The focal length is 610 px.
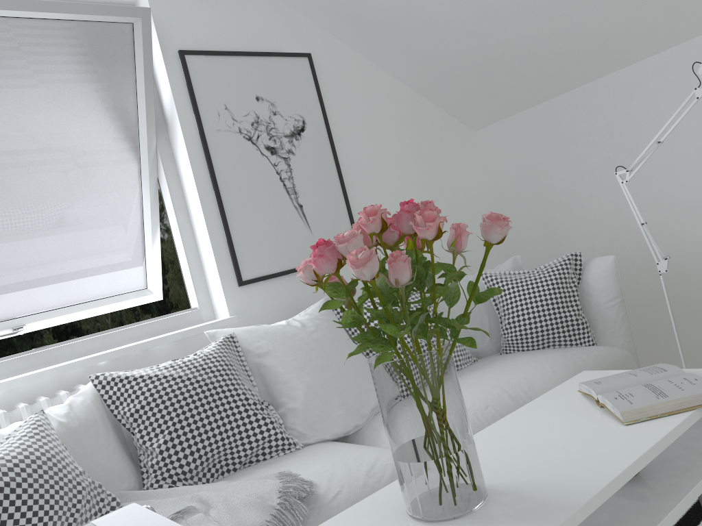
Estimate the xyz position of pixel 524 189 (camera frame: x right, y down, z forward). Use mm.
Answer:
(1039, -441, 3636)

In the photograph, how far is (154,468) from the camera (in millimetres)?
1826

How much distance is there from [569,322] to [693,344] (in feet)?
3.10

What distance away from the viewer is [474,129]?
3.81m

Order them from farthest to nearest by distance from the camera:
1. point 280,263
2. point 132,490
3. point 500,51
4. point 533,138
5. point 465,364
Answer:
point 533,138 → point 500,51 → point 280,263 → point 465,364 → point 132,490

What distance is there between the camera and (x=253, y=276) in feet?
8.92

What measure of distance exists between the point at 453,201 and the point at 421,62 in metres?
0.82

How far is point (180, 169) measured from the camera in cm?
271

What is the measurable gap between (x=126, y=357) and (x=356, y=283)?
4.91ft

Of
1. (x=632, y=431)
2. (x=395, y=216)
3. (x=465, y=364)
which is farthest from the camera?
(x=465, y=364)

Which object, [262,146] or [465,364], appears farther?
[262,146]

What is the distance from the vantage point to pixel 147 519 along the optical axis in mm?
502

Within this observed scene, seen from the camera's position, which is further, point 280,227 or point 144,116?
point 280,227

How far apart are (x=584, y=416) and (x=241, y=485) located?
91 centimetres

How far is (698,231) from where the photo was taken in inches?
116

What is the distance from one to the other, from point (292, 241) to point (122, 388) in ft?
3.77

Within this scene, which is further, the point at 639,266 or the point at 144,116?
the point at 639,266

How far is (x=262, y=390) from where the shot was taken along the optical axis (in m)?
2.19

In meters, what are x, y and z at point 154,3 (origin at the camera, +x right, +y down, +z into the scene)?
(-0.85, -1.13, 2.64)

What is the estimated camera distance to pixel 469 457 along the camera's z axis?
113cm

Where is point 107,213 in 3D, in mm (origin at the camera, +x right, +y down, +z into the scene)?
(-1080, -220, 2695)

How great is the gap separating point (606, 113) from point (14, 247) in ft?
9.46

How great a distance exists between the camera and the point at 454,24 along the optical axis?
3.00 metres
